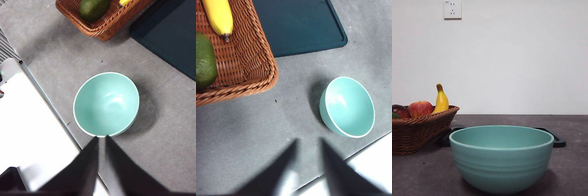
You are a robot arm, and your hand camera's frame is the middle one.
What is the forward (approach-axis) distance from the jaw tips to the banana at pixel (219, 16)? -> 21 centimeters
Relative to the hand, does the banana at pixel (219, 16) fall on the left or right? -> left
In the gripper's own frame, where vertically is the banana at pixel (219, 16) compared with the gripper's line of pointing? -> 9 centimeters up
